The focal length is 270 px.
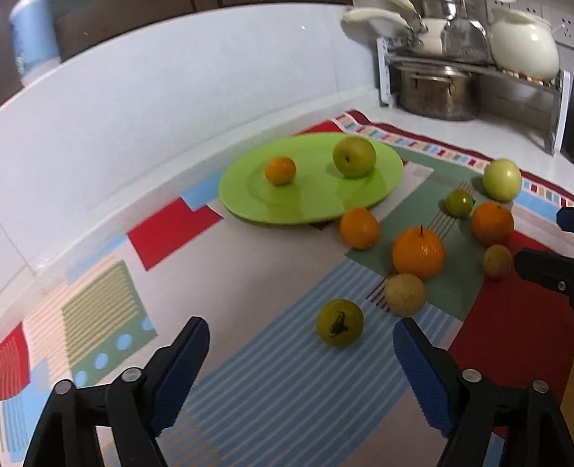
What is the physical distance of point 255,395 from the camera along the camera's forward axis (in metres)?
0.143

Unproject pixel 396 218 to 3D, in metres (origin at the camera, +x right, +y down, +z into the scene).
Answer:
(0.104, -0.015, 0.242)

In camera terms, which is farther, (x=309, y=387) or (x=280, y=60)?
(x=280, y=60)

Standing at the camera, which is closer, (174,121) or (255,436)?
(255,436)

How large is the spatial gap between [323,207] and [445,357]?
0.200m

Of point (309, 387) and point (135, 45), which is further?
point (135, 45)

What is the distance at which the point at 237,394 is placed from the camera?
14.5 cm

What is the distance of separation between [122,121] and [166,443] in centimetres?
32.5

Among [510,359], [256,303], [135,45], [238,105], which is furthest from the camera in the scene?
[238,105]

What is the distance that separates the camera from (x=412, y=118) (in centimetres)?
46.9

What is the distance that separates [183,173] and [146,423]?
0.325 meters

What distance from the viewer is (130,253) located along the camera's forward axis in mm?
279

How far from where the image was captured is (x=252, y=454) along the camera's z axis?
0.113 metres

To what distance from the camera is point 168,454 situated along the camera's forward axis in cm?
11.4

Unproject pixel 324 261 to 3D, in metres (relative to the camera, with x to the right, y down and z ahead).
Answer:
(0.031, 0.023, 0.219)

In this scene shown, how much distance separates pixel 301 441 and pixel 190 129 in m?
0.359

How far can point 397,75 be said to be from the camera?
1.544 feet

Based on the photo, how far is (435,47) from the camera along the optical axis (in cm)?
37.3

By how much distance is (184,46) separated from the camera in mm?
269

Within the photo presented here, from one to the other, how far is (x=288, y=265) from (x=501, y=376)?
183 millimetres

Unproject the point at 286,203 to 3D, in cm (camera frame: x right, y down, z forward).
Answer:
(-0.1, -3.1, 28.4)

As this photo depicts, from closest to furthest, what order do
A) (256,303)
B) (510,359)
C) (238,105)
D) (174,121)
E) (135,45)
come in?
(510,359)
(256,303)
(135,45)
(174,121)
(238,105)

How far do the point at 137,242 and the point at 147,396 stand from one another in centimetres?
26.9
